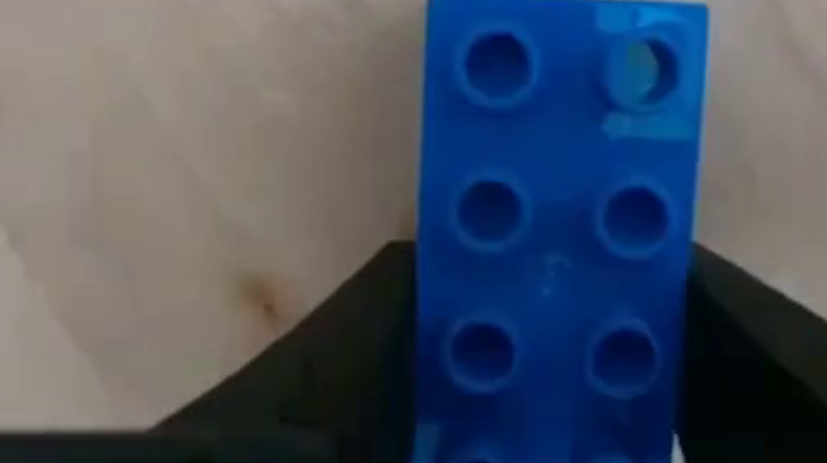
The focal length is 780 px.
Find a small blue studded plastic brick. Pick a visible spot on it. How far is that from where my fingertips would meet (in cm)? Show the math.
Where the fingertips would meet: pixel (532, 269), depth ≈ 10.9 cm
Small blue studded plastic brick: pixel (563, 73), depth ≈ 8.6 cm
Ahead = object depth − fingertip depth = 8.6 − 10.9 = -2.3 cm
Right of the fingertips ≈ 0.1 cm
Down from the fingertips ≈ -2.5 cm
Total distance = √(ahead² + right² + down²) = √((-2.3)² + 0.1² + (-2.5)²) = 3.4 cm
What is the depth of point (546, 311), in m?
0.09
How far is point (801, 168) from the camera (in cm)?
11.2
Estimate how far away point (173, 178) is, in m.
0.11
